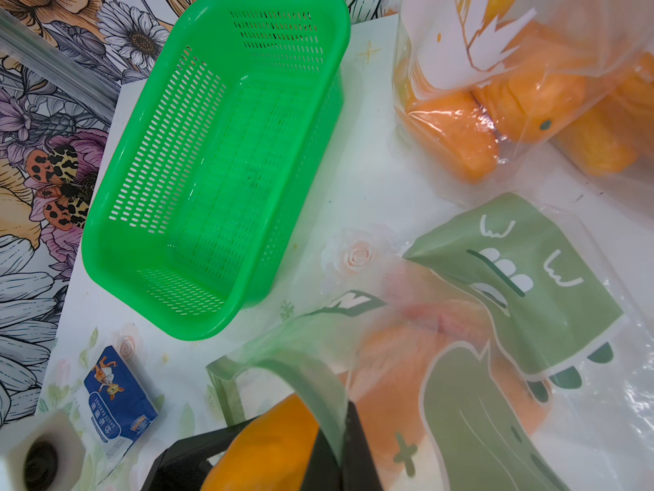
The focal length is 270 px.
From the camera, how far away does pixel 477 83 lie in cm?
18.0

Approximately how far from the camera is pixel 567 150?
0.825 ft

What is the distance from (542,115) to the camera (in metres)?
0.200

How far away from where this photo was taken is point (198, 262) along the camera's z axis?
392 mm

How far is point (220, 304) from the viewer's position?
1.098 ft

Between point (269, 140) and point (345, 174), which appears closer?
point (345, 174)

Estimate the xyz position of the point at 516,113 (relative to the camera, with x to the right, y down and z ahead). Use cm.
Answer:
(14.5, -9.3, 20.7)

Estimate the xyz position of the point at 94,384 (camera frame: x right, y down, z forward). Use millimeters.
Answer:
(-306, 171, 370)

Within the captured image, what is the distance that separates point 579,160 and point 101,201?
0.521 meters

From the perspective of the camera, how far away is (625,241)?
0.230 metres

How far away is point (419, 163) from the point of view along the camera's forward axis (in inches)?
12.38

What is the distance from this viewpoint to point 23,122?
489 mm

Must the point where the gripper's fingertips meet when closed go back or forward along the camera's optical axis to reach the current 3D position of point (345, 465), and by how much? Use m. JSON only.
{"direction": "back", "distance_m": 0.028}

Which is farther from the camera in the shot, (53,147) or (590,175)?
(53,147)

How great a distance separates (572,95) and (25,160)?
741 mm

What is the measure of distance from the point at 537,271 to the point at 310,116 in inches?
9.53

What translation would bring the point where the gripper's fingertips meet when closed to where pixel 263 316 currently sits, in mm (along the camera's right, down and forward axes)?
(-83, 29, 249)

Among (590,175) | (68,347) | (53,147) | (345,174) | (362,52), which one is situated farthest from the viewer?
(53,147)

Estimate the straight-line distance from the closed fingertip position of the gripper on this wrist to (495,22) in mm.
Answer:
184

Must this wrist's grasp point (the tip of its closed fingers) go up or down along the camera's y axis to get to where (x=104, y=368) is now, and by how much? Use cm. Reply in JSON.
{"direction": "down", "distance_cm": 10.0}

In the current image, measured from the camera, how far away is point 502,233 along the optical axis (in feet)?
0.757

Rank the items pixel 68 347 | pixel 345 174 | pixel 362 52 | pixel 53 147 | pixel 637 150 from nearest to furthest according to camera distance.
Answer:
pixel 637 150 → pixel 345 174 → pixel 362 52 → pixel 68 347 → pixel 53 147

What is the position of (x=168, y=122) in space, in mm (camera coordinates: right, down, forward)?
(-214, -155, 389)

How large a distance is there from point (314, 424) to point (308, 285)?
0.802 ft

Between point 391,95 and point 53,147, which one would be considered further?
point 53,147

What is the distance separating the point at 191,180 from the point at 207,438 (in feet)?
1.130

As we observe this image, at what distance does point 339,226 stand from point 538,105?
20.8cm
